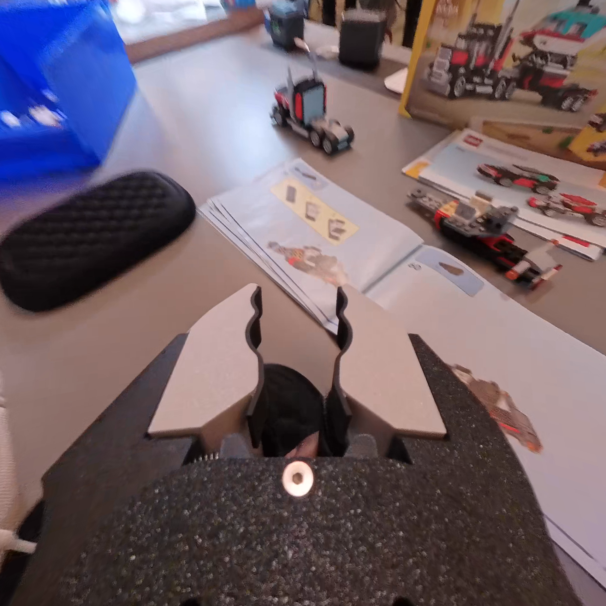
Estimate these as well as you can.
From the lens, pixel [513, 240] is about 21.9 cm away.
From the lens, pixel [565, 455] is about 14.7 cm away.
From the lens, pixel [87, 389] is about 18.4 cm away.
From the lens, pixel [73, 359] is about 19.7 cm away.
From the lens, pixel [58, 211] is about 26.1 cm away.
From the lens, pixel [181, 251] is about 25.0 cm away.
